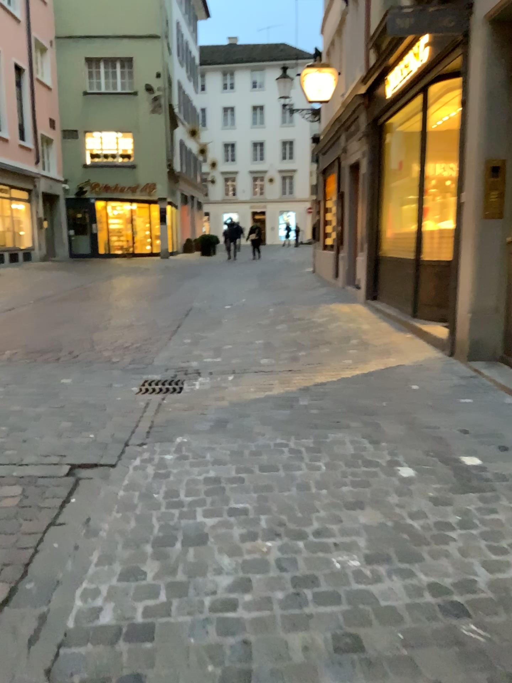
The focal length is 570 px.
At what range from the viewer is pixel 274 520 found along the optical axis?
242 centimetres

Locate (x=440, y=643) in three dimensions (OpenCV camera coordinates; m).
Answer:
(0.55, 0.92, 1.68)

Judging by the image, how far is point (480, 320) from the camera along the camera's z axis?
473 centimetres

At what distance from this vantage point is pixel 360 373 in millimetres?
4594

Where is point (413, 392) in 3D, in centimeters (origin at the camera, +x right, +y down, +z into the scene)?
(115, 42, 409)

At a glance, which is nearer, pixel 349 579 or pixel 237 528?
pixel 349 579

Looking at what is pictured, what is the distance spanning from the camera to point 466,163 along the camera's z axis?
4.67 metres

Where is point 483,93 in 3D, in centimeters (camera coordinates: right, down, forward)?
(182, -192, 453)

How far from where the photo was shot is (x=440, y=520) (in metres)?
2.38

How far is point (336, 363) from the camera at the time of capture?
4.90 metres

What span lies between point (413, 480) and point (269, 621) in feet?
3.98

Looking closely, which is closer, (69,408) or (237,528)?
(237,528)

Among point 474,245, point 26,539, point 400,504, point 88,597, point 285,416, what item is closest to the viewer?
point 88,597

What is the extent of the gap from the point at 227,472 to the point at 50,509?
33.6 inches

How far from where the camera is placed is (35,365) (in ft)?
16.3

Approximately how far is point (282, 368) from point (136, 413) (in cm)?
145

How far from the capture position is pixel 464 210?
4.75 meters

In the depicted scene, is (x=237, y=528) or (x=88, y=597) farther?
(x=237, y=528)

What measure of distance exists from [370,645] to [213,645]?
0.47m

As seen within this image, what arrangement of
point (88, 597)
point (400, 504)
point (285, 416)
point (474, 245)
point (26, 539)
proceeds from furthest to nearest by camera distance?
1. point (474, 245)
2. point (285, 416)
3. point (400, 504)
4. point (26, 539)
5. point (88, 597)

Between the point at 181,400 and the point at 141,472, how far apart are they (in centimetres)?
119

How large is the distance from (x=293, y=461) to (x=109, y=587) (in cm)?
125

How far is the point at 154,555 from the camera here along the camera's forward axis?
2184 mm
